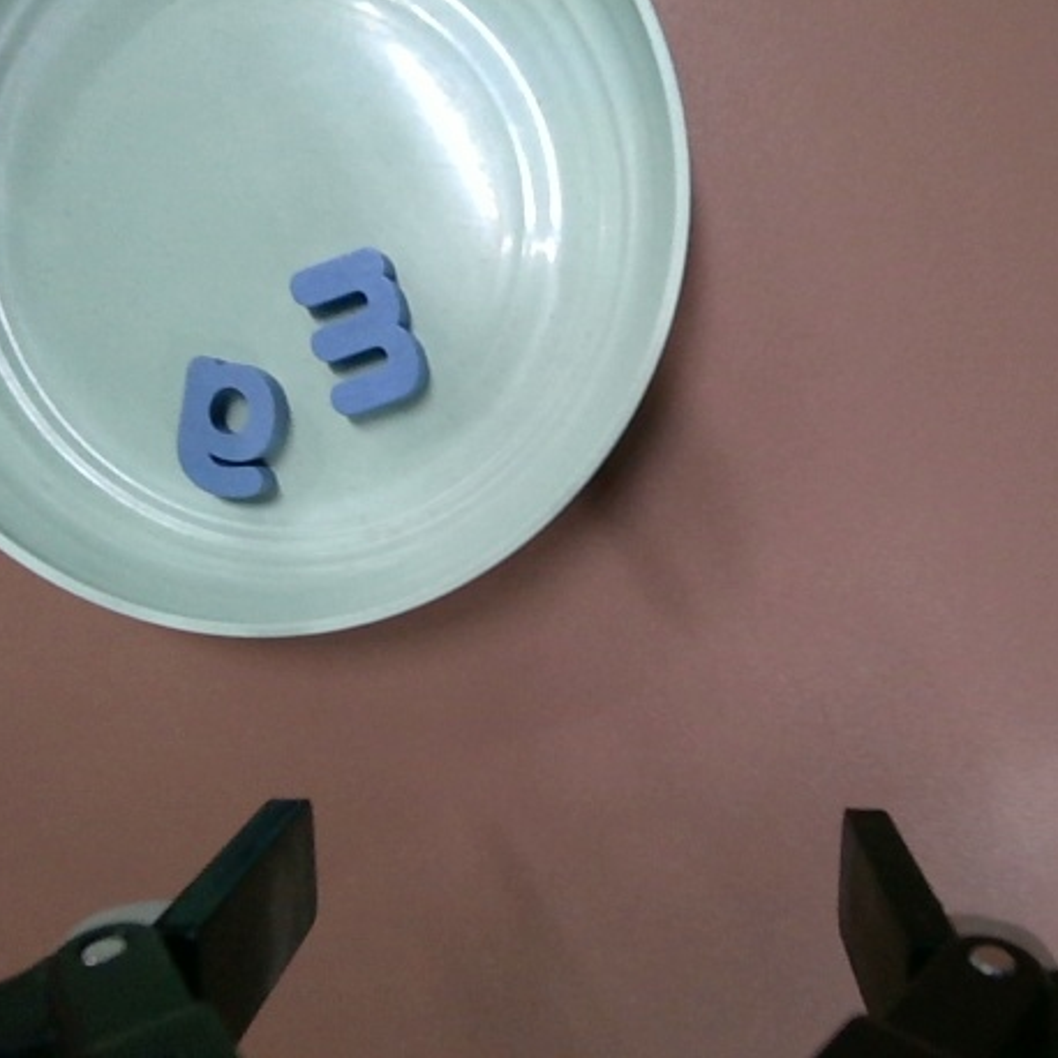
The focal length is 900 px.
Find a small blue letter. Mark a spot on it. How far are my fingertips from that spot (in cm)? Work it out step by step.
Where the fingertips would meet: pixel (579, 851), depth: about 16.4 cm
Small blue letter: pixel (220, 456), depth: about 22.0 cm
Forward = object depth - fingertip depth = 22.0 - 16.4 = 5.6 cm
Right of the fingertips: about -9.2 cm
Down from the fingertips: about -7.6 cm
Total distance = sqrt(forward^2 + right^2 + down^2) = sqrt(5.6^2 + (-9.2)^2 + (-7.6)^2) = 13.2 cm
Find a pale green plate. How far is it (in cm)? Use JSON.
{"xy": [137, 135], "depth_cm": 22.0}
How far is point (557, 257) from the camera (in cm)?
21.9
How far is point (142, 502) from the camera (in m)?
0.224
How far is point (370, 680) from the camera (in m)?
0.237
